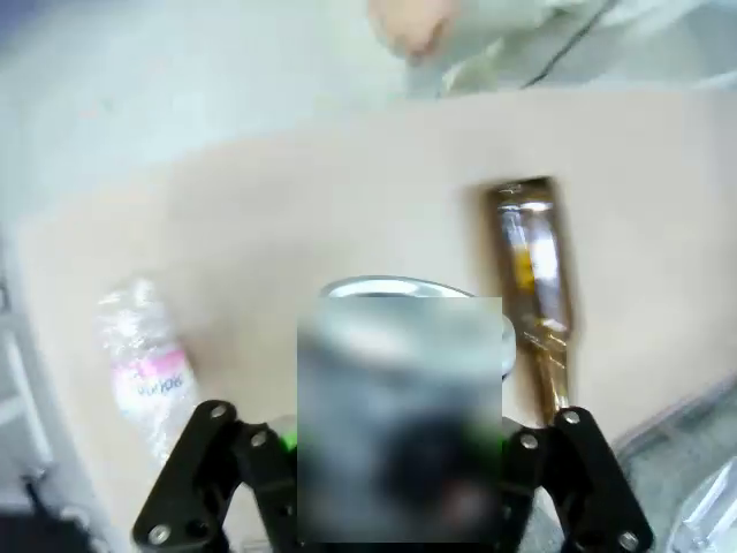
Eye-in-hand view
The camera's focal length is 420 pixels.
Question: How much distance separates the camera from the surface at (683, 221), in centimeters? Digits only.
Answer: 30

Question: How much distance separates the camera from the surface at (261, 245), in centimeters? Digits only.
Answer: 28

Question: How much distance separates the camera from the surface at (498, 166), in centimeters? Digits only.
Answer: 28

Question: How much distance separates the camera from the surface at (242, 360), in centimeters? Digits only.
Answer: 29

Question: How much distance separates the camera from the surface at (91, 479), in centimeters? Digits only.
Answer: 28

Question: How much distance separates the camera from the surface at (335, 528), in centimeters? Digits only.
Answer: 8

